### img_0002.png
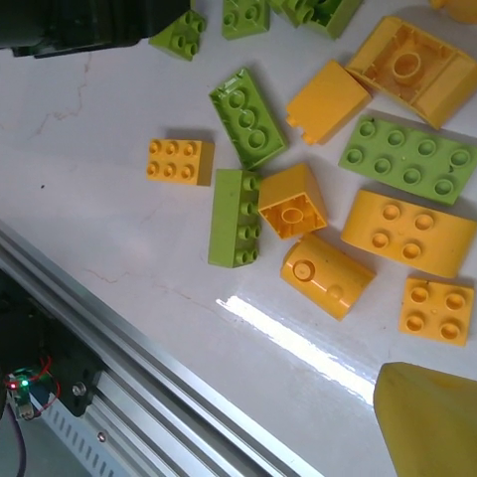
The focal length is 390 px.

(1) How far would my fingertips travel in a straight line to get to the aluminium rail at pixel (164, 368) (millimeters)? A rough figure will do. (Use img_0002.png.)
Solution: roughly 255 millimetres
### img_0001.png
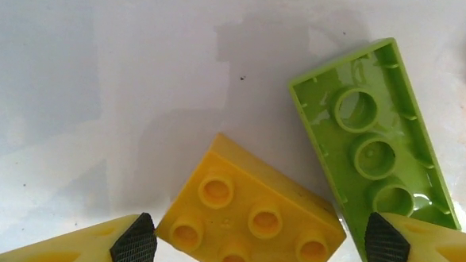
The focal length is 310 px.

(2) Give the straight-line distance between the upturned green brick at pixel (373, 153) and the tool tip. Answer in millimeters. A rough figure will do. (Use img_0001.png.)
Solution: My estimate: 41 millimetres.
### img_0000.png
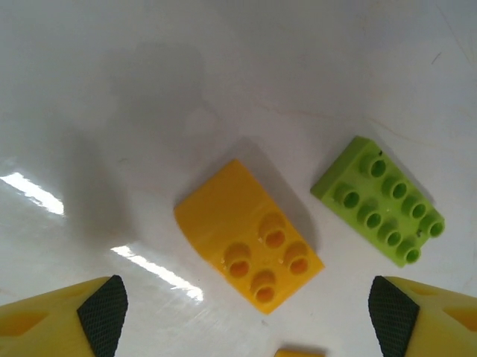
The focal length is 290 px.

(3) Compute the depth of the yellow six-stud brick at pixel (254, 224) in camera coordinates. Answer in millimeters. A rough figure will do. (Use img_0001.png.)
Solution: 87 millimetres or so.
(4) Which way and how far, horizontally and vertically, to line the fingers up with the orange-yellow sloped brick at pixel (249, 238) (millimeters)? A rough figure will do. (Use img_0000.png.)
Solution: 2 millimetres right and 7 millimetres up to line up with the orange-yellow sloped brick at pixel (249, 238).
